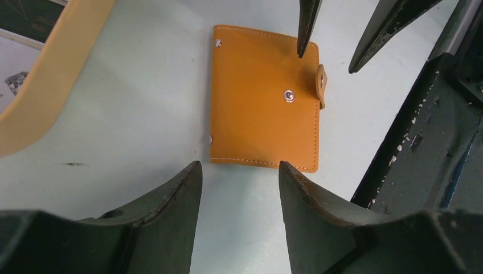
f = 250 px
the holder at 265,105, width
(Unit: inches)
About 3.4 inches, judging by the image.
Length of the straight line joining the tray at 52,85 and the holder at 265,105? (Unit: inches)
Just about 5.0 inches.
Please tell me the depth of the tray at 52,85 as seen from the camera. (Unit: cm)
13.1 centimetres from the camera.
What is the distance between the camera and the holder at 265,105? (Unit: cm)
17.4 centimetres.
